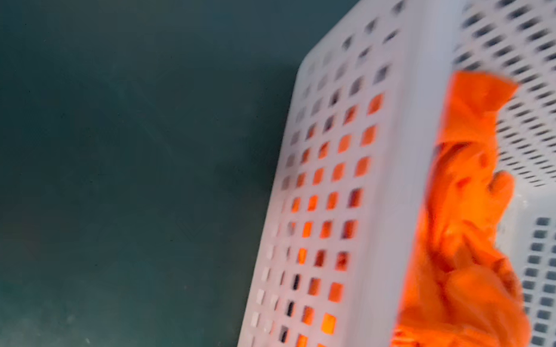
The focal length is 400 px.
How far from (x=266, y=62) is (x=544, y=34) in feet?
0.42

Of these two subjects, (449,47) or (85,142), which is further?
(85,142)

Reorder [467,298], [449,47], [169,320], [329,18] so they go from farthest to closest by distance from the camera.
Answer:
[329,18] > [467,298] > [169,320] > [449,47]

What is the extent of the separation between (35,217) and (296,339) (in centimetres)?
10.8

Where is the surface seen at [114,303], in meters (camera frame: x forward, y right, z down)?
(0.161, -0.071, 0.053)

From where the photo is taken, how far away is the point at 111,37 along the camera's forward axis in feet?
0.53

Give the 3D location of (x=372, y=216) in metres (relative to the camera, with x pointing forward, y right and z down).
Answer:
(0.121, 0.026, 0.012)

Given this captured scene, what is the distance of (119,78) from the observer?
6.39 inches

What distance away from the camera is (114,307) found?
0.527 ft

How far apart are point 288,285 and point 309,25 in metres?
0.13

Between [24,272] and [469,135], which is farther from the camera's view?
[469,135]

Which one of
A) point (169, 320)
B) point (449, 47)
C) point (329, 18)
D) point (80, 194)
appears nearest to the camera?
point (449, 47)

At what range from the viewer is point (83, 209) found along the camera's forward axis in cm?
15.2

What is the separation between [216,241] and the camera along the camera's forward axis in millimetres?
194

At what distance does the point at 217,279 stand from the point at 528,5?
0.18 meters

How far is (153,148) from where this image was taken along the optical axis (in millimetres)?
172

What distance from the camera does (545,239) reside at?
0.34m

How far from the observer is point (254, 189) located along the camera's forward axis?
0.21m

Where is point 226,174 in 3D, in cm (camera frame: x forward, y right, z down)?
(19.6, -2.7, 0.1)

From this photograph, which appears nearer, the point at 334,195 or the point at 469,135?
the point at 334,195

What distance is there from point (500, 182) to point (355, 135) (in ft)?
0.61

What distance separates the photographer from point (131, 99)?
166 millimetres

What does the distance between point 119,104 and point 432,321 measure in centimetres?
16.5
